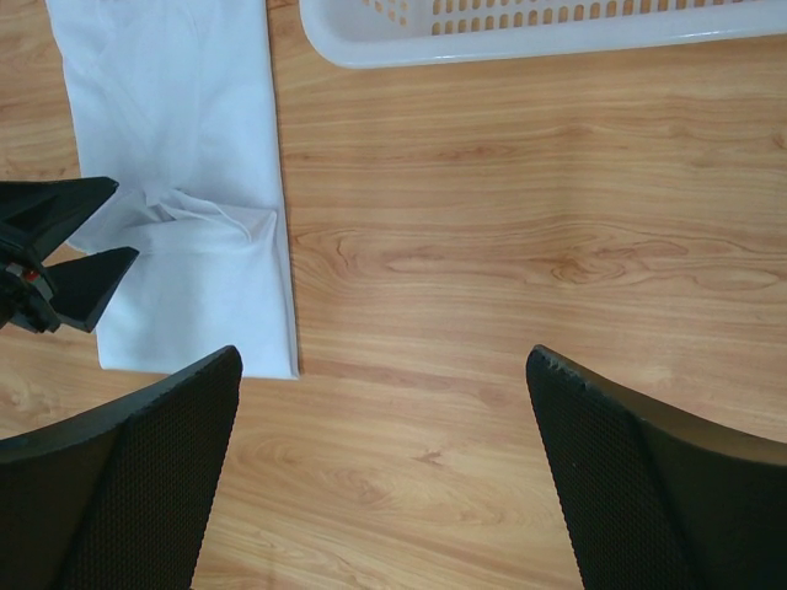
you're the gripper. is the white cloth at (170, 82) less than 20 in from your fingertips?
Yes.

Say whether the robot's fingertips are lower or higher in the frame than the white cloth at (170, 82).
Lower.

